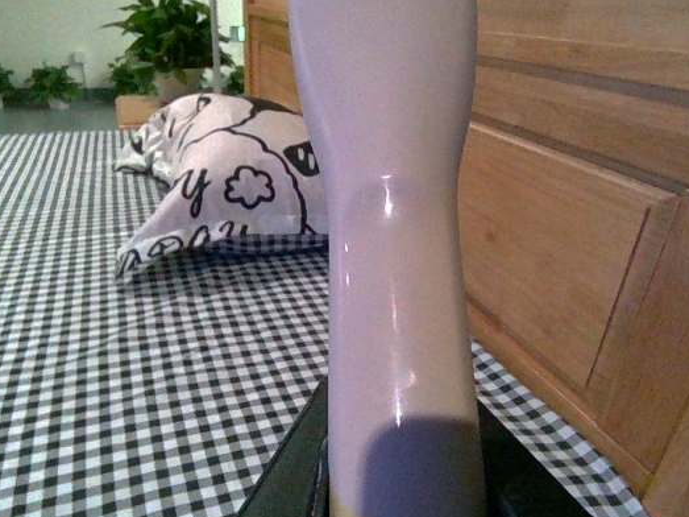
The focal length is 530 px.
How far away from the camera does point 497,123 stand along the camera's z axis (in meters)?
0.56

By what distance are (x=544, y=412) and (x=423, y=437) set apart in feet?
1.65

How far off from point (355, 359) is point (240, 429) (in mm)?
427

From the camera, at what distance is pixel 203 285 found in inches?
27.89

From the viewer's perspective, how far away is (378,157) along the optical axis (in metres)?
0.09

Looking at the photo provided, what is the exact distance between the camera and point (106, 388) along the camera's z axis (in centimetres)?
50.9

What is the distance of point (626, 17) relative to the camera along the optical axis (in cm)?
41.6

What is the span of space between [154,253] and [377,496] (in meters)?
0.65

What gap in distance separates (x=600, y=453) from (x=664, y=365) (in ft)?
0.37

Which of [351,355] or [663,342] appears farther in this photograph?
[663,342]

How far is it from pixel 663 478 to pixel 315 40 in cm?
44.4

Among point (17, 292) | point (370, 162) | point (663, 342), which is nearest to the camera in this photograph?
point (370, 162)

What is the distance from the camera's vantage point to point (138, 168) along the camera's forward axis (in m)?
1.10

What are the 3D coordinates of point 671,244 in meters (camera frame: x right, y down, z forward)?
(0.245, -0.010, 0.391)

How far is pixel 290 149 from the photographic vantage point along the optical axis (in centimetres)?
78.0

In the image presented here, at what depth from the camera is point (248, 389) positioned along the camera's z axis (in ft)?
1.70

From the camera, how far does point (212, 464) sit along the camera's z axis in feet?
1.41

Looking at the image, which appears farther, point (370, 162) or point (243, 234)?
point (243, 234)

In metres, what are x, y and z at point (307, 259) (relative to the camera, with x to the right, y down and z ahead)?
(-0.056, 0.001, 0.793)

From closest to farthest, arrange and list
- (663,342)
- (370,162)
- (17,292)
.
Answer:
(370,162), (663,342), (17,292)

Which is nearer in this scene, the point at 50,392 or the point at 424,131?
the point at 424,131

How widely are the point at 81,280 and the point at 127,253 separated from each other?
3.67 inches

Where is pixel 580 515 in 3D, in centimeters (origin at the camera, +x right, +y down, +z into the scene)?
(3.0, 3.2, 6.4)
